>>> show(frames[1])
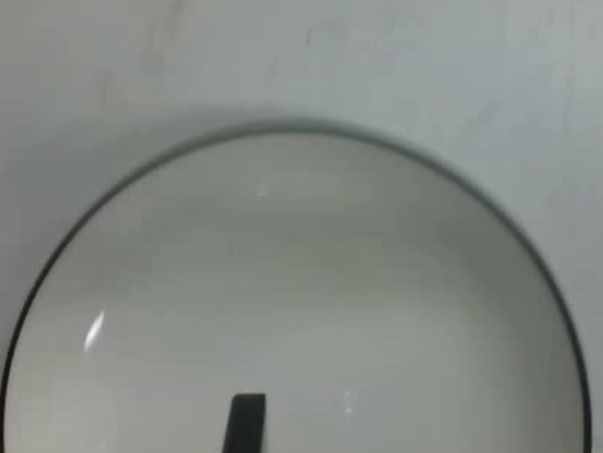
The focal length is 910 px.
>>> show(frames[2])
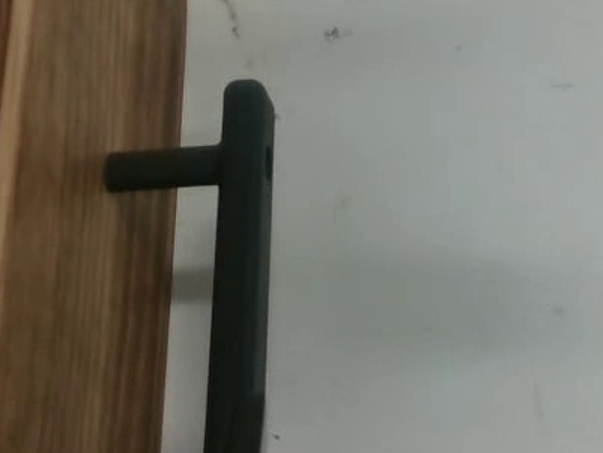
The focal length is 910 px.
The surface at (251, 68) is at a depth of 389 millimetres.
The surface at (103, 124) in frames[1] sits 348 millimetres from the camera.
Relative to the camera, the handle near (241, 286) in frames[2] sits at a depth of 276 millimetres.
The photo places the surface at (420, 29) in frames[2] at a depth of 373 millimetres.
